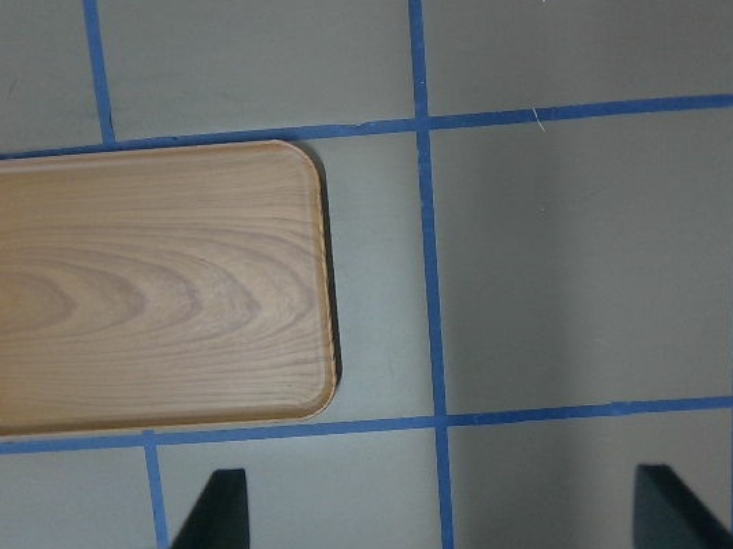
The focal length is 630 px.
Along the camera's viewing axis, the tray located at x=137, y=286 is 0.507 meters out.
As far as I can tell, the surface at x=78, y=19 is 0.473 meters from the camera.
The depth of the surface at x=84, y=337 is 0.517 meters.
The estimated depth of the surface at x=111, y=437 from the camera is 0.533 meters.
The Euclidean distance from the surface at x=388, y=332 to the tray located at x=137, y=286 measures 0.201 meters.
The distance from the camera to the surface at x=388, y=332 is 0.505 meters.
The surface at x=232, y=414 lies at roughly 0.523 meters from the camera.
From the viewpoint of this photo, the surface at x=578, y=95 is 0.465 meters away.
